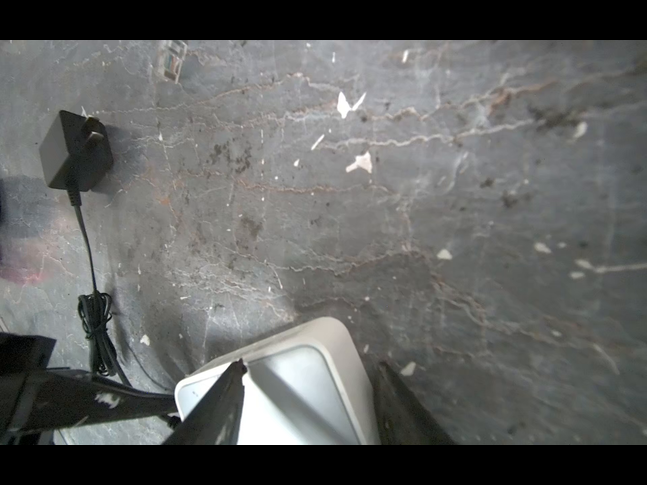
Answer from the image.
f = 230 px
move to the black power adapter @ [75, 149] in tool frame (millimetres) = left 172, up 71 and forward 119
